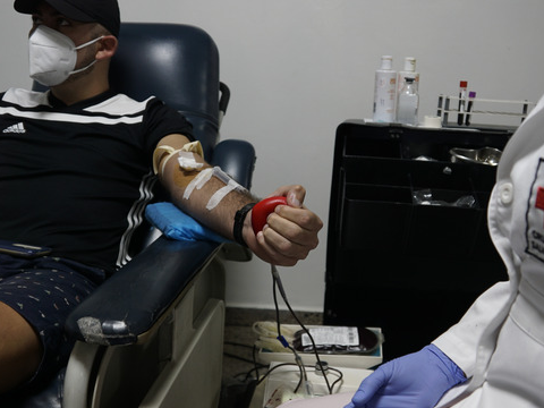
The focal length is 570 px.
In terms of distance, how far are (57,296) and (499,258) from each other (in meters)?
1.12

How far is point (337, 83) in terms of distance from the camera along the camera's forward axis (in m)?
2.14

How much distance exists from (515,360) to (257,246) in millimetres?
644

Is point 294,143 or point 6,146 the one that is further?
point 294,143

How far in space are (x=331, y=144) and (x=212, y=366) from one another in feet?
3.32

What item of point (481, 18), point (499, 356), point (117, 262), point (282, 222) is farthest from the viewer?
point (481, 18)

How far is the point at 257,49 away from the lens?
2.15 metres

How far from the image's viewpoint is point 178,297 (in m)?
1.07

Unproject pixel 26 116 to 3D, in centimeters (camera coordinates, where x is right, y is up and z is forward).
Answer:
(-71, 25, 168)

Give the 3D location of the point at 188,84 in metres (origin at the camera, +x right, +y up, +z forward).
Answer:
(-0.26, 0.37, 1.78)

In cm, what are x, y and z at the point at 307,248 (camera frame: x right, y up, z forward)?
(8, -9, 120)

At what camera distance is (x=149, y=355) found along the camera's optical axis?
4.09 feet

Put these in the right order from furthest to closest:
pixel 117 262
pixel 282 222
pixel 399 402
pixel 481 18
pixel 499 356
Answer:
pixel 481 18, pixel 117 262, pixel 282 222, pixel 399 402, pixel 499 356

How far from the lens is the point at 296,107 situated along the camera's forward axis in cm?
218

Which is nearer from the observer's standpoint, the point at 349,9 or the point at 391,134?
the point at 391,134

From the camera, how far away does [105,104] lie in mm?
1665

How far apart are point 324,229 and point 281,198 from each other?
105cm

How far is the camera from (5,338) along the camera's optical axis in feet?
3.49

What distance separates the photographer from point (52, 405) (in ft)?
3.45

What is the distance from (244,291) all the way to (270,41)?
101cm

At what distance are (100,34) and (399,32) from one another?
1059mm

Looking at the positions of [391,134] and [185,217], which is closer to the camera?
[185,217]

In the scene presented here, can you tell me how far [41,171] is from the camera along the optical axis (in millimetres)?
1566
